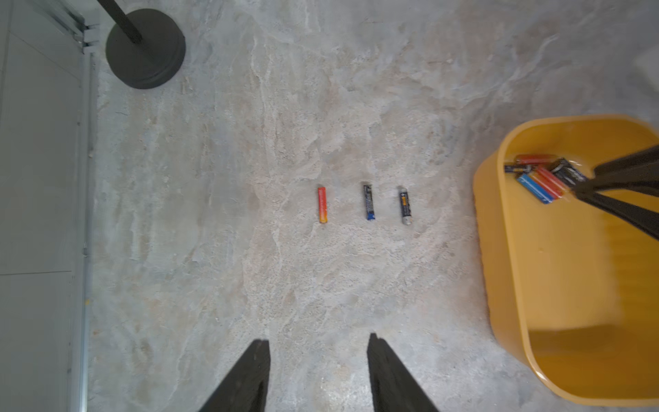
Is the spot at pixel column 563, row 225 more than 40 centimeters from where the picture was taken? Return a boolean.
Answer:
False
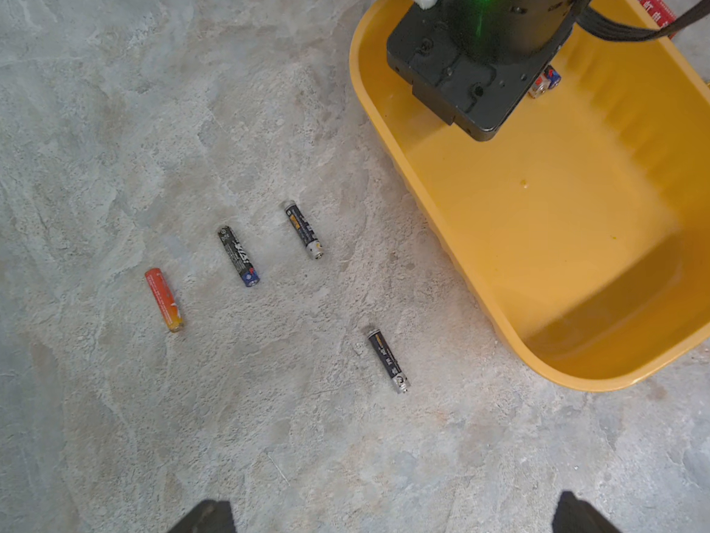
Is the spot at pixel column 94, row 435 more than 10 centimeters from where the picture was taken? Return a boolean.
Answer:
True
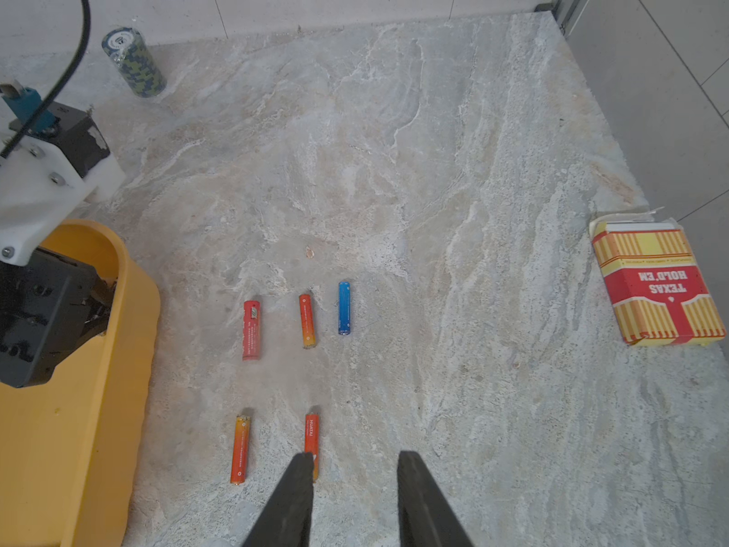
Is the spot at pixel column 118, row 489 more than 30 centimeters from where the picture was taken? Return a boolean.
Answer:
False
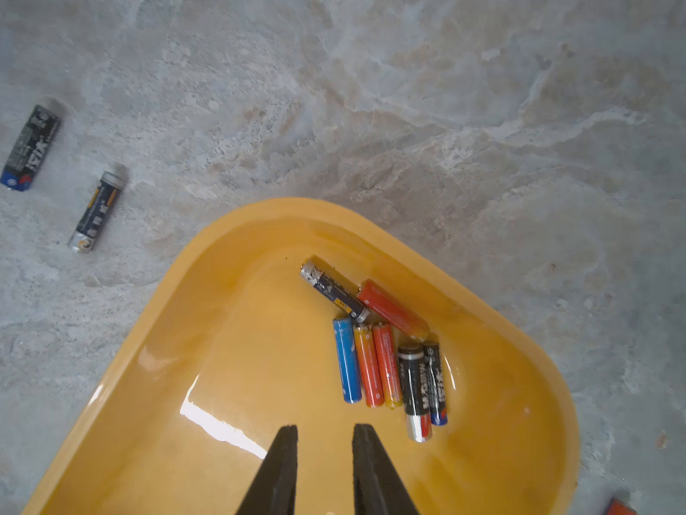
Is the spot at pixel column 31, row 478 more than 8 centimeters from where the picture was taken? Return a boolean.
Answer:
True
